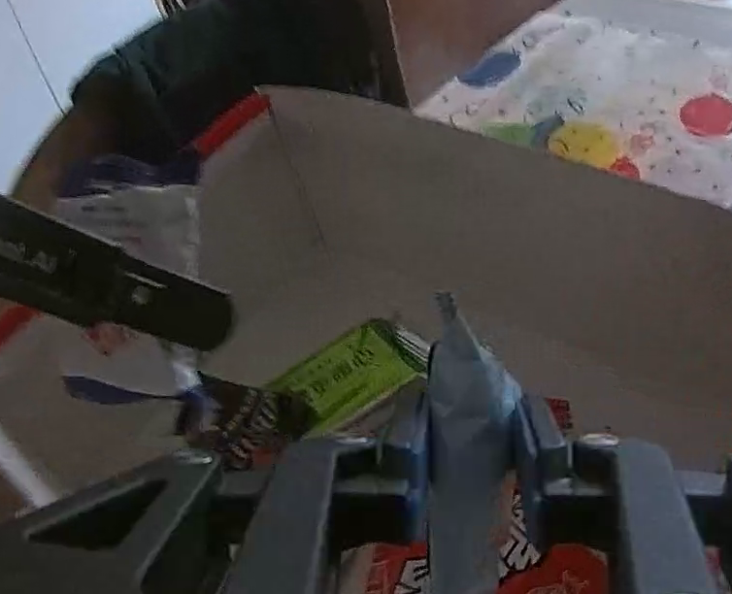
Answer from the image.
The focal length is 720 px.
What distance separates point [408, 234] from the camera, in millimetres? 357 millimetres.
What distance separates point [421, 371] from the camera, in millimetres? 324 millimetres.
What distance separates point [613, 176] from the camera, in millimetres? 248 millimetres.
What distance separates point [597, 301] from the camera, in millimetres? 296 millimetres.
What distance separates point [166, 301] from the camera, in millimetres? 179 millimetres.
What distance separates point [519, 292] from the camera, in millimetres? 327 millimetres.
